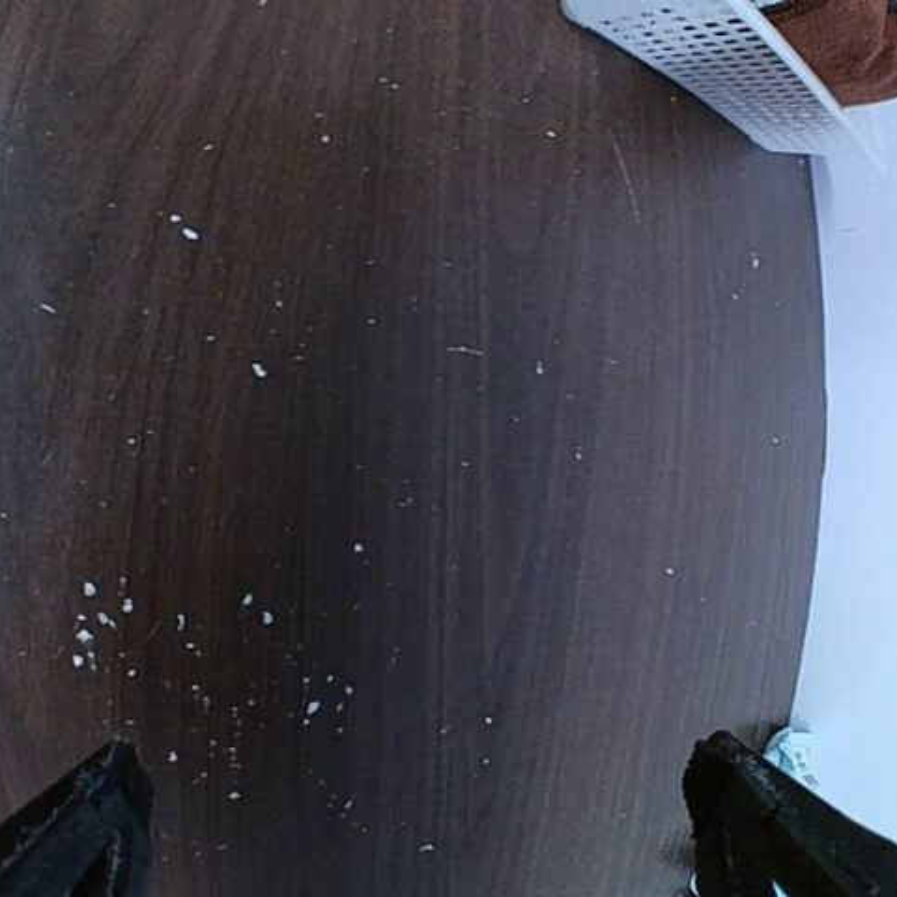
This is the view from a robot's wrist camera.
Which side of the red towel @ 873,55 would you tap to send it toward the middle of the picture, right or left?
Answer: right
Suppose a robot drags the red towel @ 873,55 a little to the right. Relative to the image, is that toward the centre or away from the centre?
Answer: away from the centre
